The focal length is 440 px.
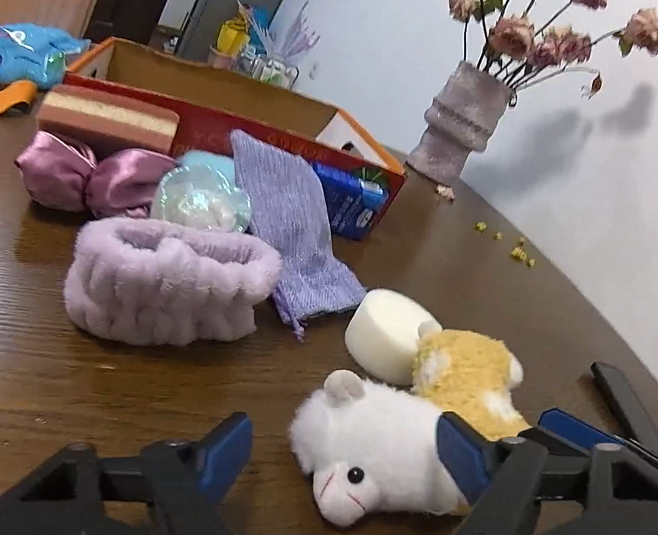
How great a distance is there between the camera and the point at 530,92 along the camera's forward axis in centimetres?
89.4

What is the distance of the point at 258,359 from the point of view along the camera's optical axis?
0.23 meters

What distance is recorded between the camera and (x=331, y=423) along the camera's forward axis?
174 mm

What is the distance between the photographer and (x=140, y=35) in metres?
3.88

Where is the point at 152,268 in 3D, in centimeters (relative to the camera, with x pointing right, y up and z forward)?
(-7.2, 0.1, 17.0)

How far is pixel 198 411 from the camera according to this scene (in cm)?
18.6

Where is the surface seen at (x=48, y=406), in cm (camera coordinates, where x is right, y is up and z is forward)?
(-11.8, -5.4, 14.9)

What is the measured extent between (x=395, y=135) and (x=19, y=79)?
1145mm

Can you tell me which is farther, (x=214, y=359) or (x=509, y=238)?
(x=509, y=238)

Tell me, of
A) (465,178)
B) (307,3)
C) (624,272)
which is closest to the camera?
(624,272)

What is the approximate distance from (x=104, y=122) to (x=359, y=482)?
258mm

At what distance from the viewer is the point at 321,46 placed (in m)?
1.97

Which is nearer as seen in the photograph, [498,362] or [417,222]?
[498,362]

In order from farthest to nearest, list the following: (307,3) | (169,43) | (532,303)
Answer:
(169,43), (307,3), (532,303)

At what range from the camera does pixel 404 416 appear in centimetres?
17.0

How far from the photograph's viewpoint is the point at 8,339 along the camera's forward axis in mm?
163

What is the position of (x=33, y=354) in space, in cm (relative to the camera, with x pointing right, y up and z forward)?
(-13.5, -3.5, 16.4)

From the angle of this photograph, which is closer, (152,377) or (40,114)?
(152,377)

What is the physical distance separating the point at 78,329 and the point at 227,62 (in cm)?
268.8

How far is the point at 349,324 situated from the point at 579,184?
70.8 cm

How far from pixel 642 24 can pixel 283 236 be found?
27.95 inches

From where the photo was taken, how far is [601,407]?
378mm

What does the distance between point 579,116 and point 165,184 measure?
0.86m
